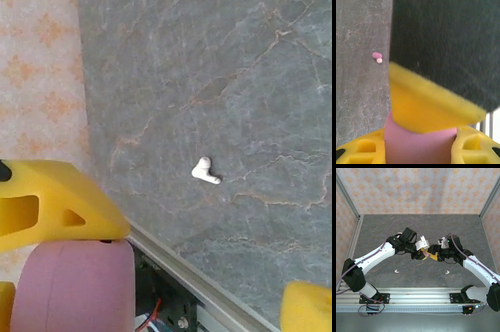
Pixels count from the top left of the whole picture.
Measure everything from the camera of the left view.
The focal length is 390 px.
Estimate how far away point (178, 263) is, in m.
0.47
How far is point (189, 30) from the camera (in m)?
0.38
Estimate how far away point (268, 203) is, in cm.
31.6
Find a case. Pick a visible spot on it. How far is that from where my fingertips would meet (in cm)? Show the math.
Where the fingertips would meet: at (150, 299), depth ≈ 9.3 cm
Case: at (72, 317), depth ≈ 8.3 cm
Forward = object depth - fingertip depth = 8.3 - 9.3 = -1.0 cm
Right of the fingertips ≈ -1.7 cm
Down from the fingertips ≈ 0.0 cm
Distance = √(forward² + right² + down²) = √((-1.0)² + (-1.7)² + 0.0²) = 2.0 cm
